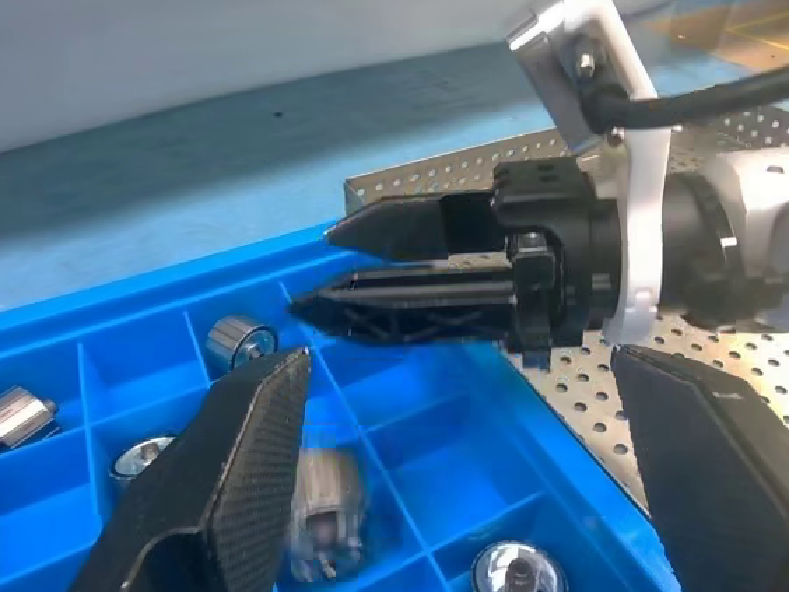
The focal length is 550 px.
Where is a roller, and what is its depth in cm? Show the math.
Position in the image: (323, 497)
Edges: (321, 580), (332, 448)
Span in the image = √((332 − 321)² + (580 − 448)²) = 132 px
Physical span ≈ 4.9 cm
Distance from the camera = focal length × physical span / span in the image = 550 × 4.9 / 132 = 20.4 cm
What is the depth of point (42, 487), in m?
0.231
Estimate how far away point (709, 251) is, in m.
0.167
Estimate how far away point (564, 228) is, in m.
0.169
